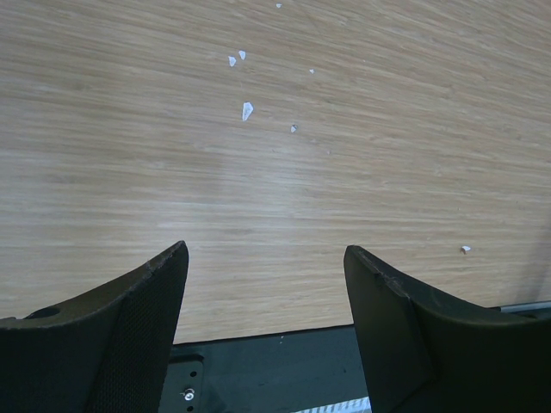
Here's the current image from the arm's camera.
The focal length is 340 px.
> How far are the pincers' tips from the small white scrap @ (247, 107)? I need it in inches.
7 in
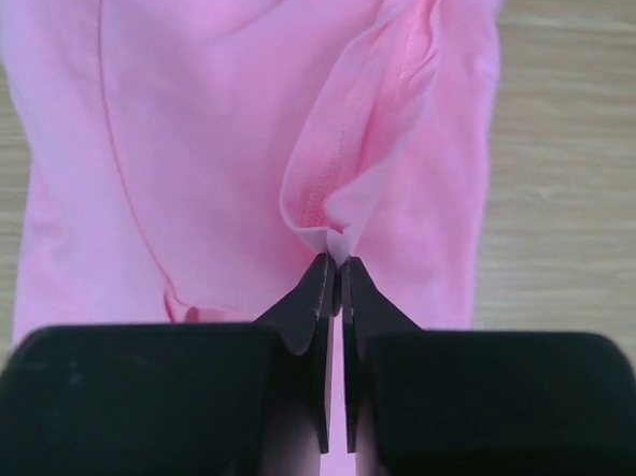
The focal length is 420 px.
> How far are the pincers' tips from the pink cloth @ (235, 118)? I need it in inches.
3 in
